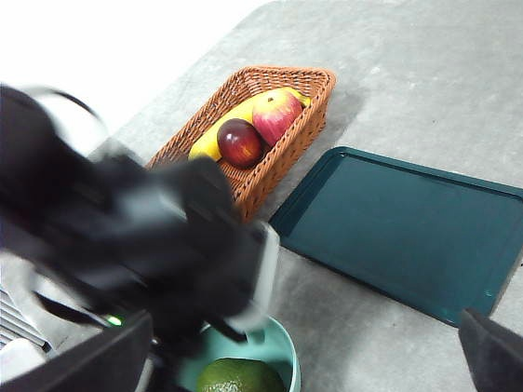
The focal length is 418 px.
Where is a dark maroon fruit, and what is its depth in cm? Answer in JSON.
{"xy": [239, 141], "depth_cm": 54.9}
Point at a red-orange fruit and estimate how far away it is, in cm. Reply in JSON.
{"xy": [276, 115], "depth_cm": 54.2}
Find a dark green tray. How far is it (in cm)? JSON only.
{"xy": [410, 228], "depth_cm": 44.4}
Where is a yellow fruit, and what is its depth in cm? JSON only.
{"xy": [213, 140], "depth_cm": 58.3}
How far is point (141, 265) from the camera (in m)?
0.209
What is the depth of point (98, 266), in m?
0.212
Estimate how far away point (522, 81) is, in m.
0.530
